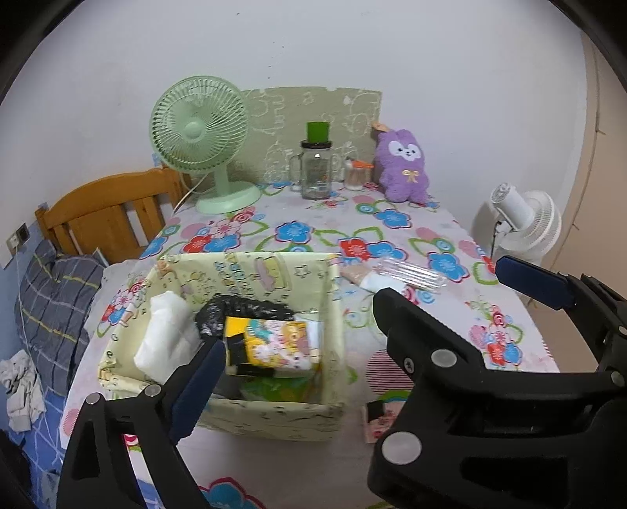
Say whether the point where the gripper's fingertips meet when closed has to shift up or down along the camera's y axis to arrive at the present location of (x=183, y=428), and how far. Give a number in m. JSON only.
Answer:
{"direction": "down", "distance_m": 0.021}

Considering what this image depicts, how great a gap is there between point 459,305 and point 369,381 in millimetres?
184

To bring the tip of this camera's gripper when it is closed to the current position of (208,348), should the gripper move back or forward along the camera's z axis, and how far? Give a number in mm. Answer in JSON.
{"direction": "back", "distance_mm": 34}

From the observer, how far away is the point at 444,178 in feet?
2.206

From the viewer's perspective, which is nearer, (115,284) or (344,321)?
(344,321)

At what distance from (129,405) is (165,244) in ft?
1.508

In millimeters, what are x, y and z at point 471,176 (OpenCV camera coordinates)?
(541, -338, 662)

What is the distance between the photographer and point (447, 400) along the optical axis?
0.047 metres

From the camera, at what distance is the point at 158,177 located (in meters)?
0.572

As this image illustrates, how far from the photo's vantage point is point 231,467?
6.17 inches

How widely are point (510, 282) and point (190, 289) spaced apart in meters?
0.304

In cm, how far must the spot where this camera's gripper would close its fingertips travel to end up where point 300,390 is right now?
9.3

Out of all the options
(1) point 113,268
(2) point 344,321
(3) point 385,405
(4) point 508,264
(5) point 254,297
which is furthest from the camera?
(1) point 113,268

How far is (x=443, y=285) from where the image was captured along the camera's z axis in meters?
0.339

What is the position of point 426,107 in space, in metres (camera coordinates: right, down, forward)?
(0.322, -0.486, 0.524)

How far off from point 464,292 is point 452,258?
89 mm

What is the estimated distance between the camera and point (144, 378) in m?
0.164

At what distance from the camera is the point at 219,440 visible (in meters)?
0.176

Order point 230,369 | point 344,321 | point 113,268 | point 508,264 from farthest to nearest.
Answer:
point 113,268 > point 344,321 > point 230,369 > point 508,264

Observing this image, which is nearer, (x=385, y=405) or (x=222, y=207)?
(x=385, y=405)

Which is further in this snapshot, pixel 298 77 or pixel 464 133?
pixel 464 133

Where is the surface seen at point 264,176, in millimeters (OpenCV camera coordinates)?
(-152, -285, 655)

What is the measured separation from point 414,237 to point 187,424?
464 mm

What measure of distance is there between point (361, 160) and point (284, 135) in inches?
9.11

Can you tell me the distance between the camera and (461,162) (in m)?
0.632

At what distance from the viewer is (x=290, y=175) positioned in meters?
0.661

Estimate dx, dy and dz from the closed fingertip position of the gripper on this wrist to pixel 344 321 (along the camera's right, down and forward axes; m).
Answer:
(0.035, 0.024, 0.161)
